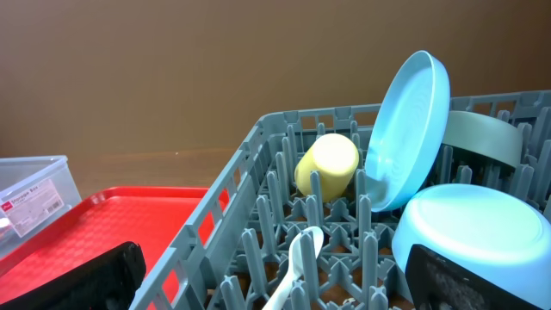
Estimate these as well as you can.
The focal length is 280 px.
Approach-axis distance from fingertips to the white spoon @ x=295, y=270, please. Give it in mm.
About 128 millimeters along the axis.

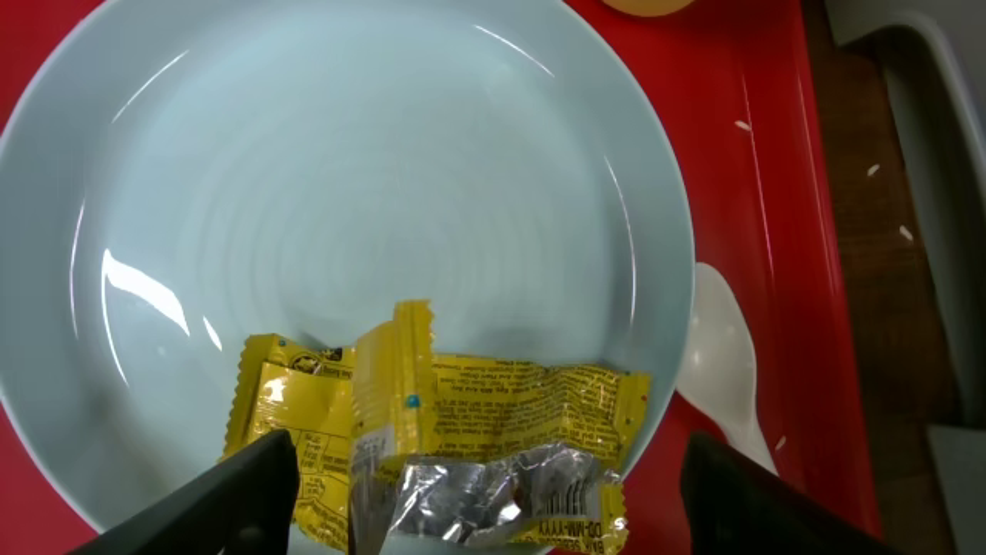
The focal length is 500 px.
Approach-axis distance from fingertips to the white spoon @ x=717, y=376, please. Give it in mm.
About 61 millimeters along the axis.

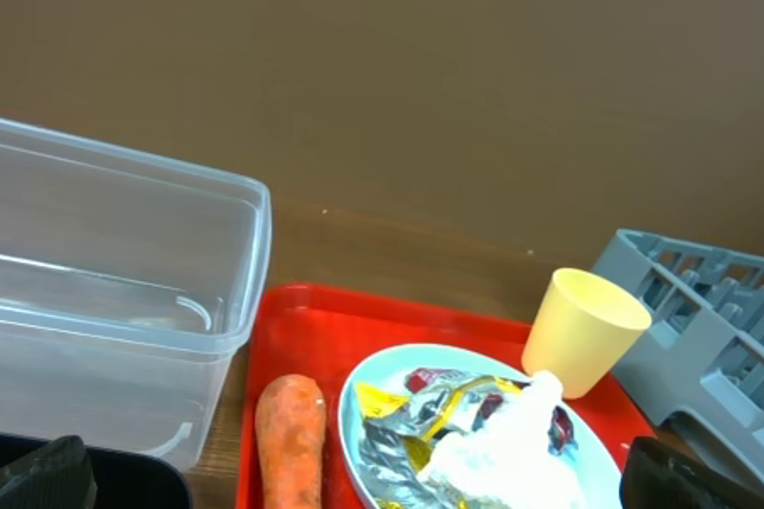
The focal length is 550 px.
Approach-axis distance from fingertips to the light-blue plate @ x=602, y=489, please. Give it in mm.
About 177 millimeters along the axis.

